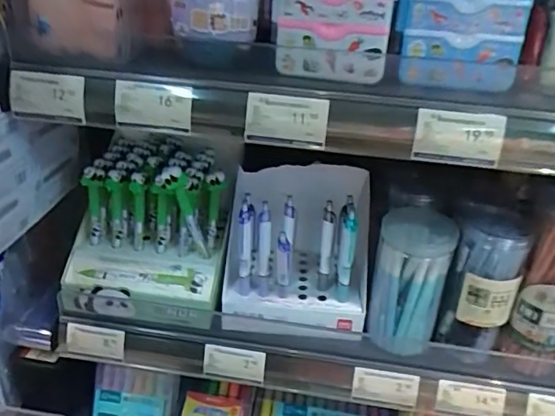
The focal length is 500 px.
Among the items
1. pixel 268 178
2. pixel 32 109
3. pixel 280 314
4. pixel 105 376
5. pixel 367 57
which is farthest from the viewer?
pixel 105 376

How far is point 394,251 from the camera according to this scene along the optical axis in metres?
0.480

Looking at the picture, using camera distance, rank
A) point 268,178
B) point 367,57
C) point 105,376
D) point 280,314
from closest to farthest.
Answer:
point 367,57 → point 280,314 → point 268,178 → point 105,376

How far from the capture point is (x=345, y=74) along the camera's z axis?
0.411 metres

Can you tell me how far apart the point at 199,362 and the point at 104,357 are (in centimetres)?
10.7

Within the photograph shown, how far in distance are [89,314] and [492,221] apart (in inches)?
16.95

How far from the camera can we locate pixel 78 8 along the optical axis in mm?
422

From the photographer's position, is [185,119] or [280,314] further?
[280,314]

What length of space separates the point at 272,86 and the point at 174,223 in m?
0.240

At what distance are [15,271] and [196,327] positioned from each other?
0.278m

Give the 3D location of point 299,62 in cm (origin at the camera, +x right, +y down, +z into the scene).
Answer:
(1.8, -11.7, 40.6)

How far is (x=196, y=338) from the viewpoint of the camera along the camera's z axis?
0.542 m

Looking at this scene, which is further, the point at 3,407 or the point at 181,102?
the point at 3,407

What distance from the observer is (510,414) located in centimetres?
51.1

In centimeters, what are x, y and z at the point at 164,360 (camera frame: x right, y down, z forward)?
(-12.4, 16.7, 55.2)

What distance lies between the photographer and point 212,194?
0.542m

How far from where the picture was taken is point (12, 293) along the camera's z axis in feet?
2.105

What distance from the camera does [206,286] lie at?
1.765 ft

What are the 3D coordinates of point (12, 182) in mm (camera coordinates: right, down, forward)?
(-241, -24, 457)

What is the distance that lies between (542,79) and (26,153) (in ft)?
1.522

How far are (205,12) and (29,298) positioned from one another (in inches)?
18.70

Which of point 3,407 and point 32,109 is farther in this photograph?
point 3,407

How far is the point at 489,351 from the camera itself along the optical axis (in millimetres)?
505
